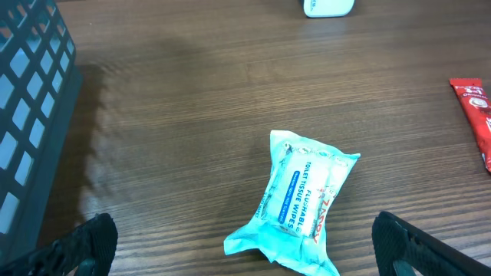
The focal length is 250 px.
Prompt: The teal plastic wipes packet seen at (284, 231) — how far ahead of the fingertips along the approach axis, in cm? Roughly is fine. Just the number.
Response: 6

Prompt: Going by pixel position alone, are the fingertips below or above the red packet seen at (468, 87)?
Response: below

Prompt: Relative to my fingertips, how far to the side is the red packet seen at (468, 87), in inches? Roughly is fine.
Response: 11 right

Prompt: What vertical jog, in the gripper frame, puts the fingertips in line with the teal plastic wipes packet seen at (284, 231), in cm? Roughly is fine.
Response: 6 down

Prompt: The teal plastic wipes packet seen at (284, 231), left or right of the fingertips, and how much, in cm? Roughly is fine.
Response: 3 right

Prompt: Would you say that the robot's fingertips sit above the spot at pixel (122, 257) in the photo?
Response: yes

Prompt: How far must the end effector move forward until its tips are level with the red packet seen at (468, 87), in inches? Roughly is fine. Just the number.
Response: 9

